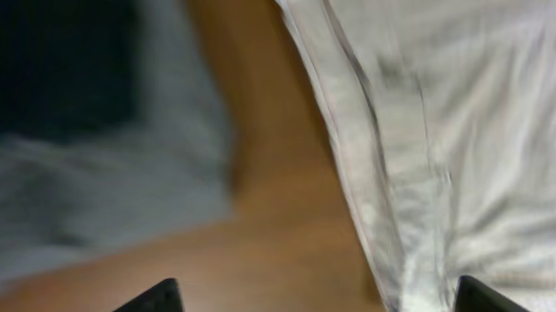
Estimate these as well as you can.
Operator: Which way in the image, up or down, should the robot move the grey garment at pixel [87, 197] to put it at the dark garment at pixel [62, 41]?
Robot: up
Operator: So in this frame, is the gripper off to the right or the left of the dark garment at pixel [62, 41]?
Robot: right
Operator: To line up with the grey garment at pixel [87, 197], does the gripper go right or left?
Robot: left
